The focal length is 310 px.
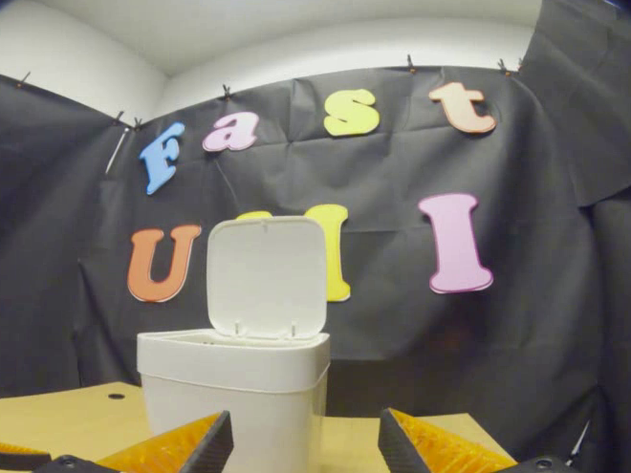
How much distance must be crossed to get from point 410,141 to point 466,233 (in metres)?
0.383

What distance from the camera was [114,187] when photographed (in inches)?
47.77

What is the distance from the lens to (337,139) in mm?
992

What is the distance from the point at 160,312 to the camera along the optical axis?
0.922m

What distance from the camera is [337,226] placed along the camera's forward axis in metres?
0.865

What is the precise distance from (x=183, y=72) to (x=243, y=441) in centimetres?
323.3

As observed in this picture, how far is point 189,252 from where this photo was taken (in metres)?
0.978

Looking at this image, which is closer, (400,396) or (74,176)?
(400,396)

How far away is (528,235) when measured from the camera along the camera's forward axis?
2.223ft

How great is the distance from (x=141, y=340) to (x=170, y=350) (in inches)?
1.72

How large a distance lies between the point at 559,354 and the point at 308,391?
729 millimetres

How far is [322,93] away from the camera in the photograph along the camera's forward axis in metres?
1.102

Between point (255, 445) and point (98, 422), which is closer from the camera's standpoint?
point (255, 445)

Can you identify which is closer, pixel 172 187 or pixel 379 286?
pixel 379 286

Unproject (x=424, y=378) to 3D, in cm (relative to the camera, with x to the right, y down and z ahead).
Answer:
(28.1, 39.9, 65.9)

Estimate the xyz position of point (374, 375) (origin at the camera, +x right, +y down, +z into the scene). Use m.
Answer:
(0.154, 0.396, 0.692)

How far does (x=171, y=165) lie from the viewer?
1174 mm
